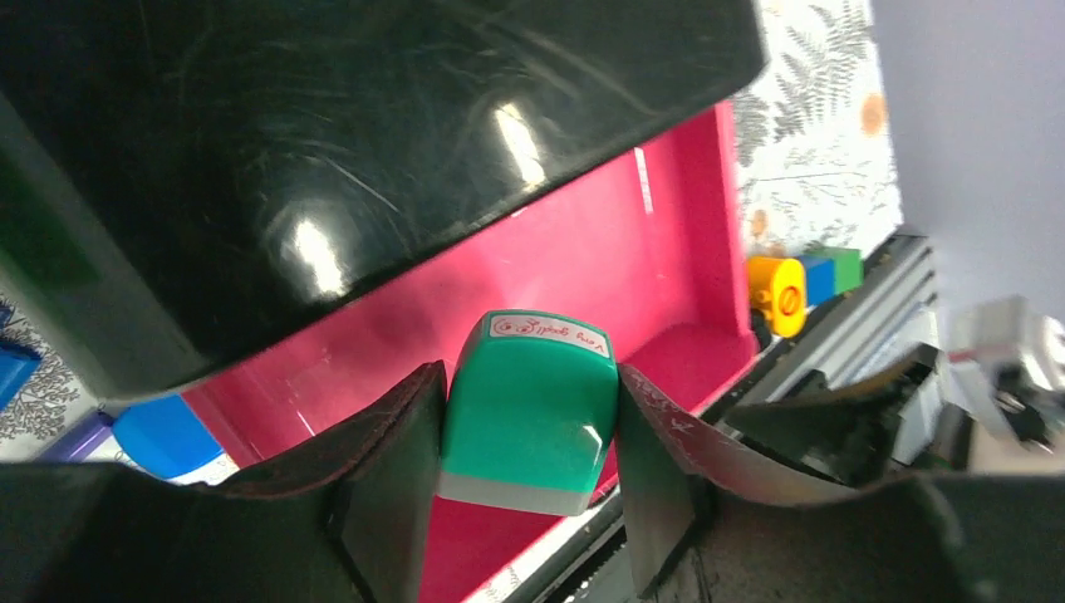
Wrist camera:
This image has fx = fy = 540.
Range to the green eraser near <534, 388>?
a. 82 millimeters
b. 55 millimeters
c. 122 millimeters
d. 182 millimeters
c.
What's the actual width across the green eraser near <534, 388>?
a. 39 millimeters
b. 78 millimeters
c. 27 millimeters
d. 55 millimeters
a.
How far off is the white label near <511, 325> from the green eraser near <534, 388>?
15 millimeters.
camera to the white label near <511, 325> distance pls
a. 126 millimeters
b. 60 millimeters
a.
